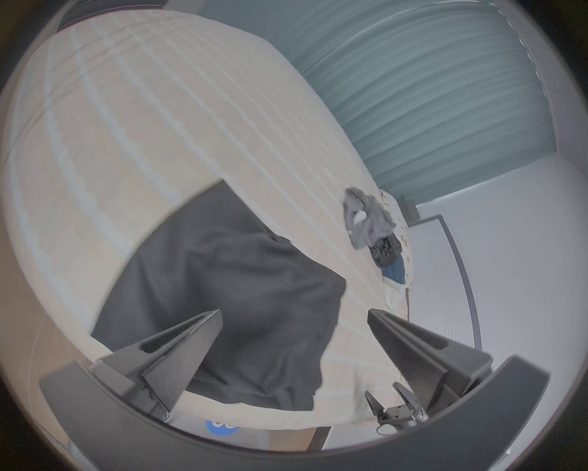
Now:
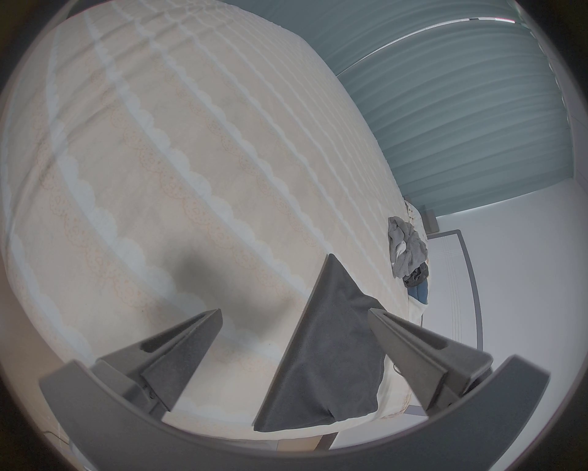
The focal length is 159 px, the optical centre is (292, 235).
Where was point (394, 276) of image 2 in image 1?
[355, 248]
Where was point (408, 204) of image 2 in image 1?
[383, 192]
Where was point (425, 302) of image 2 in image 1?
[403, 281]
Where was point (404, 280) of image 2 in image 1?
[373, 257]
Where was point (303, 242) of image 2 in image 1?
[186, 163]
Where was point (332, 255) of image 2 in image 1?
[222, 180]
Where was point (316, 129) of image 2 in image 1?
[240, 94]
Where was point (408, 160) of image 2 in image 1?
[382, 149]
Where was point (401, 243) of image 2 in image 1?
[360, 211]
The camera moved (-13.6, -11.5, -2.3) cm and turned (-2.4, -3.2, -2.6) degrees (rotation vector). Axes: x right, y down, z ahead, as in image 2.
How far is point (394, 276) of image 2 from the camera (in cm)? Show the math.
In image 1: (355, 248)
Lens distortion: too large to triangulate
Estimated depth ≈ 47.2 cm
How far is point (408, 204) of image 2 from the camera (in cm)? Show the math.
In image 1: (383, 192)
Lens distortion: too large to triangulate
Estimated depth ≈ 119.2 cm
